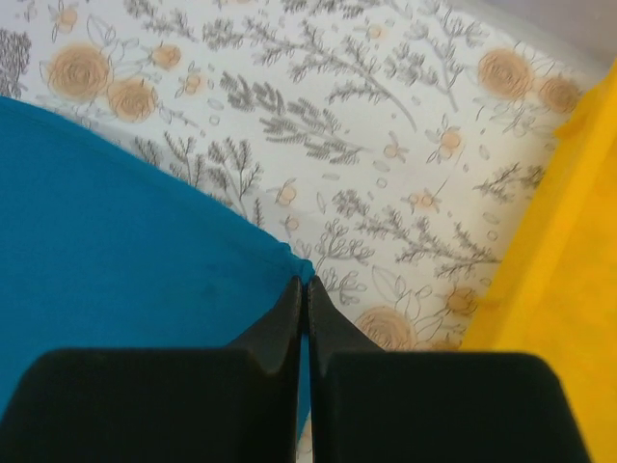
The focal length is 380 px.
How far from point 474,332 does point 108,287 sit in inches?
8.34

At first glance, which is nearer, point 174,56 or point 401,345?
point 401,345

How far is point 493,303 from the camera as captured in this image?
0.206 m

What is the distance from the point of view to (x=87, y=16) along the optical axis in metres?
0.256

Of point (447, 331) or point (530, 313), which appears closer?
point (530, 313)

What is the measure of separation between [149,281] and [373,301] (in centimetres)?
13.3

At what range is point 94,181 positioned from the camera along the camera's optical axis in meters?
0.222

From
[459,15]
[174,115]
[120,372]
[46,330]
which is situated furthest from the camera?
[459,15]

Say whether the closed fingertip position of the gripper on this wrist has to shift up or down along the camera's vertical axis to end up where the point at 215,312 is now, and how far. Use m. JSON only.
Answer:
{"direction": "down", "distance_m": 0.024}

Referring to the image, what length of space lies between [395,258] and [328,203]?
0.055 metres

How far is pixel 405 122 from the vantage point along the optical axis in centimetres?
25.4

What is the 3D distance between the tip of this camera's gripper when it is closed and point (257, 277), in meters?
0.069

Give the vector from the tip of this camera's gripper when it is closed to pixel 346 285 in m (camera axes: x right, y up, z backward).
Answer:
(0.025, -0.011, -0.084)

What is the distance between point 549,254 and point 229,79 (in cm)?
21.6

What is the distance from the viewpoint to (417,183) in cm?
24.7

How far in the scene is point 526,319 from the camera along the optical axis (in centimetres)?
17.2

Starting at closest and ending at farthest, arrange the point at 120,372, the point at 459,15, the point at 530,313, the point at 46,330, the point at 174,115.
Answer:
the point at 120,372 → the point at 530,313 → the point at 46,330 → the point at 174,115 → the point at 459,15

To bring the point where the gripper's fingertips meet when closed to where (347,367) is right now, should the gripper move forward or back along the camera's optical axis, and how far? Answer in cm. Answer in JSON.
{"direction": "back", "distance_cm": 11.5}

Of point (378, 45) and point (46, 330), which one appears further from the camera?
point (378, 45)

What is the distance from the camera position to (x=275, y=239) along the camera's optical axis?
8.65 inches

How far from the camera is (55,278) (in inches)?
8.51

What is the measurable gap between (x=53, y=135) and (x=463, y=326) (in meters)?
0.275

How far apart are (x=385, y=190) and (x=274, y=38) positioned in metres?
0.131

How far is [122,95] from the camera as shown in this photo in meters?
0.248

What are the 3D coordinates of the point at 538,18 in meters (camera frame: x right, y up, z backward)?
(0.167, 0.158, -0.273)

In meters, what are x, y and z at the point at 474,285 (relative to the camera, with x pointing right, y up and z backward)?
(0.104, -0.032, -0.237)

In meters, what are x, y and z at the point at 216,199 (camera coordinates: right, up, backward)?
(-0.058, 0.023, -0.238)
